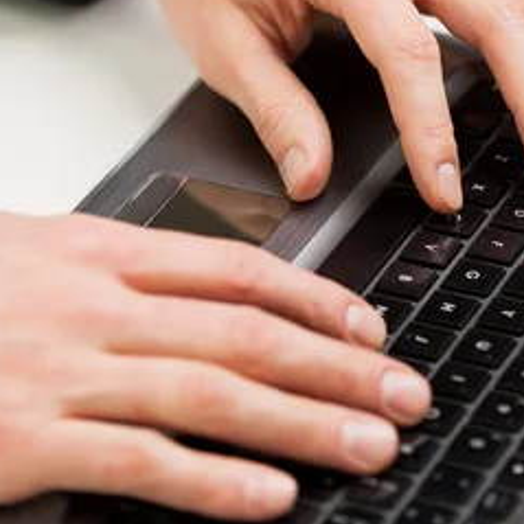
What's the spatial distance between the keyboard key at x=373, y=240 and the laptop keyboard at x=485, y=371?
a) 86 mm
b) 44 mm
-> a
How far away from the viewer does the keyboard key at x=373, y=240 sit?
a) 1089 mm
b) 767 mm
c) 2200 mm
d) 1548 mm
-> a
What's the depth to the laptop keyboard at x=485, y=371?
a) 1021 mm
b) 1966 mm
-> a
